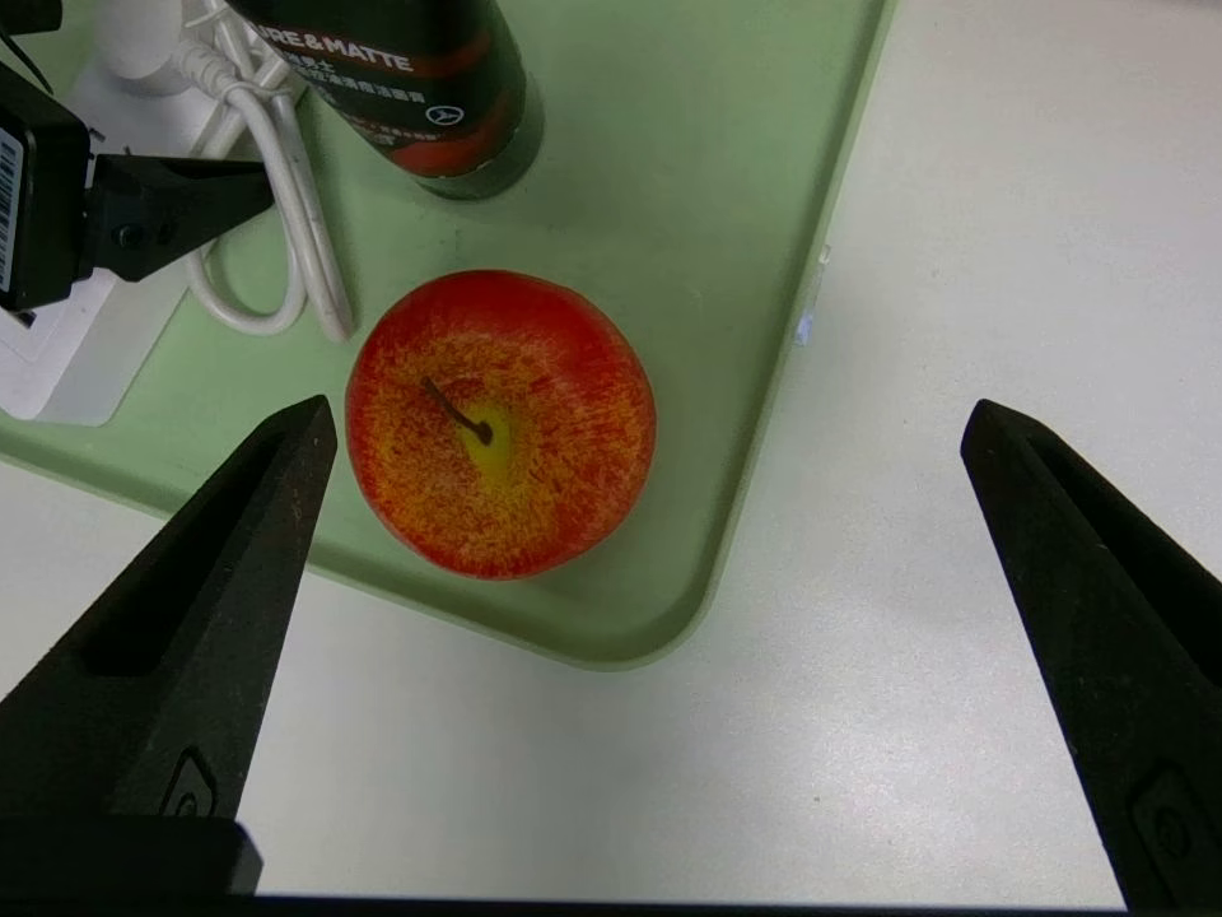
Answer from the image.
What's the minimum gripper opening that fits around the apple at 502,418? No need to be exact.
7 cm

